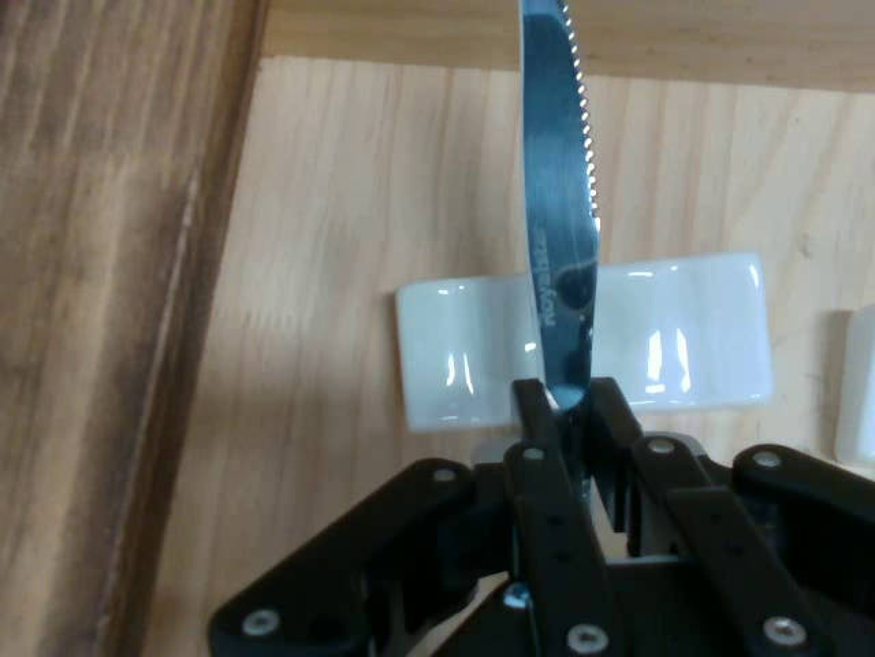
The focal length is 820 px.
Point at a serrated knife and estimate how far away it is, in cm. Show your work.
Location: (558, 218)
Opposite edges: (526, 204), (594, 200)
Size in pixels = sqrt((594 - 526)**2 + (204 - 200)**2) = 68 px
Physical size ~ 1.4 cm
Depth = focal length * physical size / size in pixels = 820 * 1.4 / 68 = 16.9 cm
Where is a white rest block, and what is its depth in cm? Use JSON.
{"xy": [457, 348], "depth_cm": 22.5}
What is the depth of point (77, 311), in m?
0.15
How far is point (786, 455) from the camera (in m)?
0.14
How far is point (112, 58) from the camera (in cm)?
16.0
